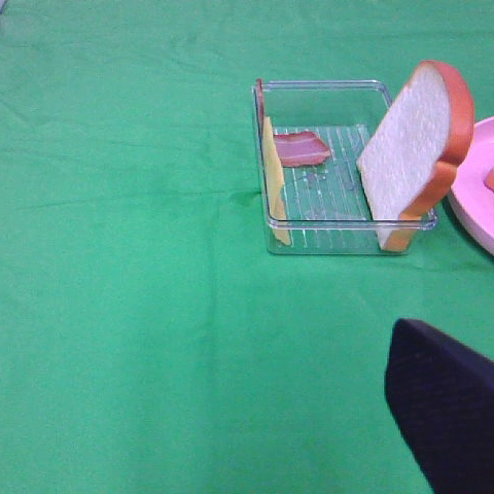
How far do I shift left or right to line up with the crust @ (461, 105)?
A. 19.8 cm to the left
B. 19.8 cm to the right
B
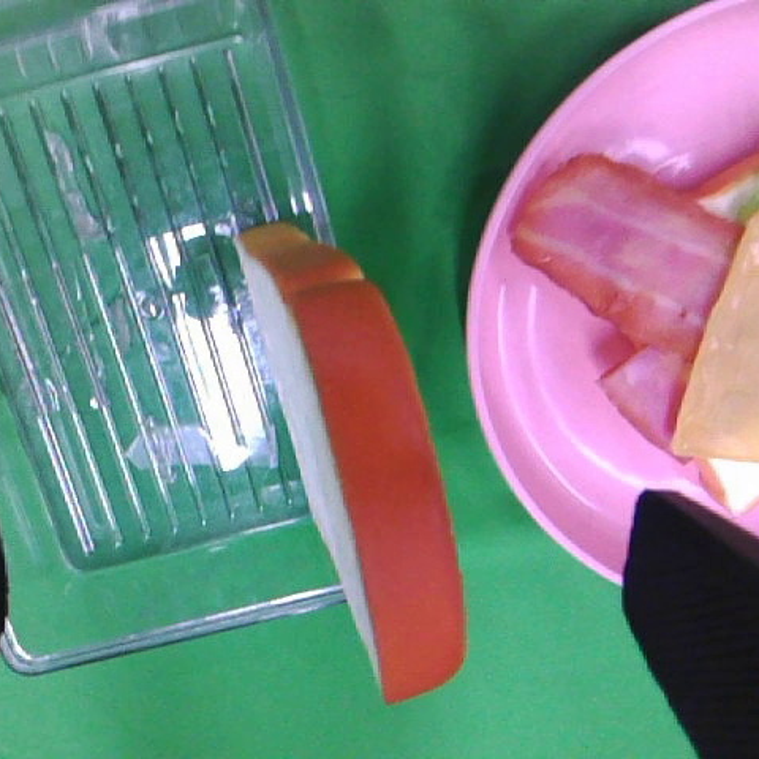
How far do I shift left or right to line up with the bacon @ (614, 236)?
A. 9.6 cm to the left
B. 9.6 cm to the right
B
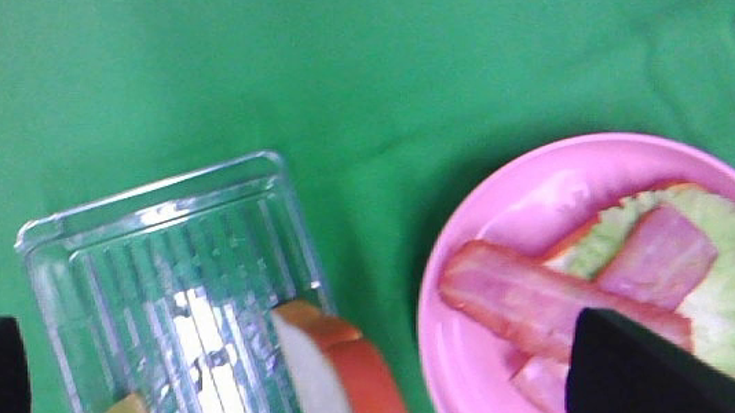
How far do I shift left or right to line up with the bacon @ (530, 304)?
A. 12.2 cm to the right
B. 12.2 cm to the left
A
